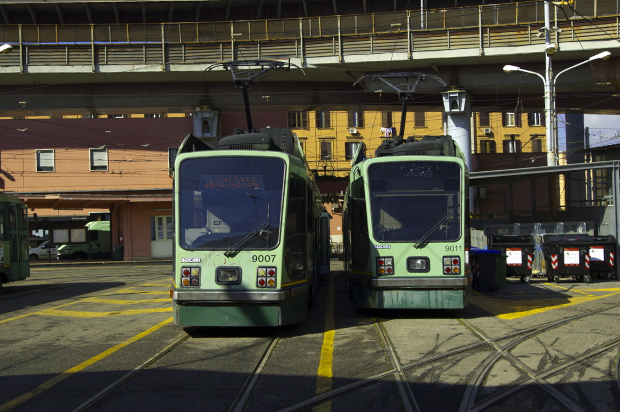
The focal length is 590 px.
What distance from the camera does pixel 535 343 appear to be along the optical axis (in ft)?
25.9

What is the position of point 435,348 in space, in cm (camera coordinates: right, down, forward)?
(161, 183, 758)

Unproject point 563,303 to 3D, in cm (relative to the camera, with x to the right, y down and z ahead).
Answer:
(528, 204, 1235)

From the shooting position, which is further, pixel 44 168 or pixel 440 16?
pixel 44 168

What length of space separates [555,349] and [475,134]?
4598 cm

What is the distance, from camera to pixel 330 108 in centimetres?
2956

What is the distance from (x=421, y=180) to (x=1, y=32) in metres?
26.0

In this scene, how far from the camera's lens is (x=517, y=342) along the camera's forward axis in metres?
7.94

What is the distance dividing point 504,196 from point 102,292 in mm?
34846

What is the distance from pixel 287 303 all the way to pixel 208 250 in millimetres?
1330

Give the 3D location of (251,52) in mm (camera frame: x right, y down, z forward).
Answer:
(-2675, -6968, 26906)

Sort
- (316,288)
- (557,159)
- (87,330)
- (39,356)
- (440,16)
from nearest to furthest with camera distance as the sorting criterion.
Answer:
(39,356), (87,330), (316,288), (557,159), (440,16)

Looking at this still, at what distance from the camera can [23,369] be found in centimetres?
664

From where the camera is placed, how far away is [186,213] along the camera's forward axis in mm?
8469

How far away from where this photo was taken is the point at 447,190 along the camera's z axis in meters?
9.87

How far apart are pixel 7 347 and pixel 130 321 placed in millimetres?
2463

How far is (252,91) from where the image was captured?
92.5 feet

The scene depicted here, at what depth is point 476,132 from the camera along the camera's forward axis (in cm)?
5416

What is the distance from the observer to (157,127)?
36781 mm

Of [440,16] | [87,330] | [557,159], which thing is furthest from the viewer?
[440,16]

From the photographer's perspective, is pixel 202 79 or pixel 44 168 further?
pixel 44 168

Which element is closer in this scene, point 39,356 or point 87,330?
point 39,356

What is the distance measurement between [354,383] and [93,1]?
27.9 m
